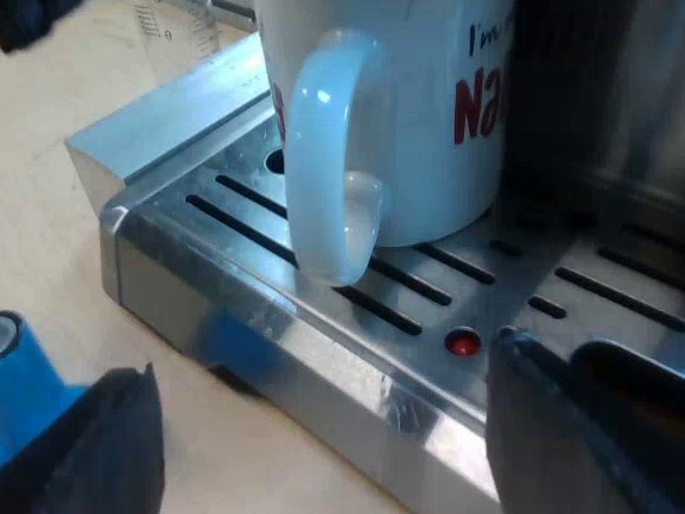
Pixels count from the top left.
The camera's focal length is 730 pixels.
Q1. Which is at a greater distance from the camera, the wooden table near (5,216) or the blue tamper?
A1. the wooden table

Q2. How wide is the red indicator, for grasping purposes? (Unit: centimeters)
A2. roughly 1.1 centimeters

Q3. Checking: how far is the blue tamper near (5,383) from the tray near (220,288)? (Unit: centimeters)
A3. roughly 7.3 centimeters

